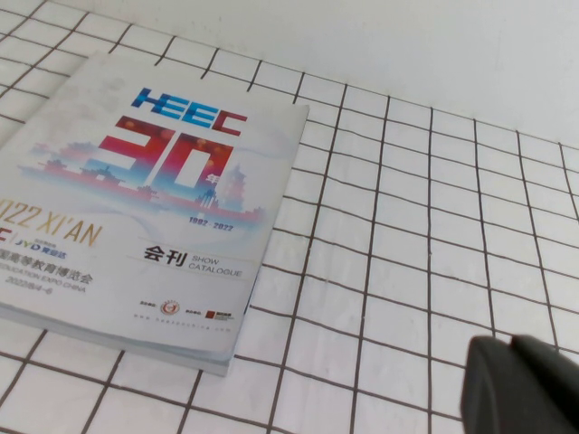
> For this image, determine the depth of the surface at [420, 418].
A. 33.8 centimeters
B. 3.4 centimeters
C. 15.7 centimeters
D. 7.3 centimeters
A.
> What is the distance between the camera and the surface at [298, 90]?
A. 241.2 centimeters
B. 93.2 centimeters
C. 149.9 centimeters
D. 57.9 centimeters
D.
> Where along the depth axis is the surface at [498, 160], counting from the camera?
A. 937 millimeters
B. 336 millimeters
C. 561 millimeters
C.
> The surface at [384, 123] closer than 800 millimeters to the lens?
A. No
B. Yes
B.
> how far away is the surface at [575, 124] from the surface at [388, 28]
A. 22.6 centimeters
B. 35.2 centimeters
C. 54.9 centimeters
A.
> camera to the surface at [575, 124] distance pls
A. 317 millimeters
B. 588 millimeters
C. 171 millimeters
B.
